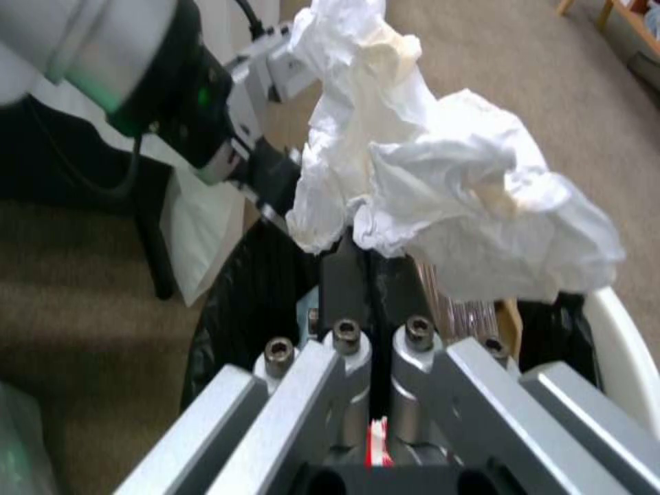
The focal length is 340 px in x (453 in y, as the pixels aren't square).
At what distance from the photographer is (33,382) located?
19.14 inches

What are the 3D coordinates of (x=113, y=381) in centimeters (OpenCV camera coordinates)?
(-33.0, 15.3, 50.5)

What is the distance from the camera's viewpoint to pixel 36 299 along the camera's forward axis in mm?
540

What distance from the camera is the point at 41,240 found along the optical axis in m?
0.585

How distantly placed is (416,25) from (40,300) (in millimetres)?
1231

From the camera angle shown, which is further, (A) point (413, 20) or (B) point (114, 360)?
(A) point (413, 20)

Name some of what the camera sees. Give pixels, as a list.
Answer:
- tissue (440, 171)

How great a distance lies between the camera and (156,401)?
1.656ft

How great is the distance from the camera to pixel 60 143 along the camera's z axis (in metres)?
0.375

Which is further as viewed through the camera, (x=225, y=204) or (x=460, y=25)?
(x=460, y=25)

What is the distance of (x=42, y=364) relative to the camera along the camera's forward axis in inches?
19.65

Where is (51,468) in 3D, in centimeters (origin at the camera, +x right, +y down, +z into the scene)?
(-37.3, 22.2, 44.5)

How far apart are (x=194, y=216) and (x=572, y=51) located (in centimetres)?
159.7

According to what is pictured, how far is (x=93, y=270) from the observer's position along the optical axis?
0.580 meters

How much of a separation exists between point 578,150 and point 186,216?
45.17 inches

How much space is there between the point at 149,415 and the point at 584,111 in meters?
1.437

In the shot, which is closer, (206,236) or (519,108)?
(206,236)

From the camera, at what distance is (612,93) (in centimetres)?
125.0
